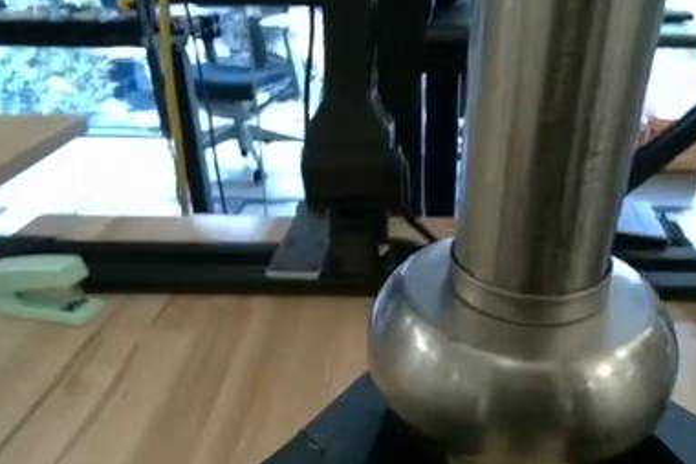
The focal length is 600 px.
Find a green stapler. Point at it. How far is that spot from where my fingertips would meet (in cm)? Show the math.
Where the fingertips would meet: pixel (483, 391), depth ≈ 11.0 cm
Green stapler: pixel (22, 285), depth ≈ 53.2 cm
Forward = object depth - fingertip depth = 53.2 - 11.0 = 42.2 cm
Right of the fingertips ≈ -37.7 cm
Down from the fingertips ≈ -2.1 cm
Total distance = √(forward² + right² + down²) = √(42.2² + (-37.7)² + (-2.1)²) = 56.6 cm
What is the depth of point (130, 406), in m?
0.45
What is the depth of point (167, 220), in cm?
70.6
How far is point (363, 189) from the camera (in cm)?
50.7
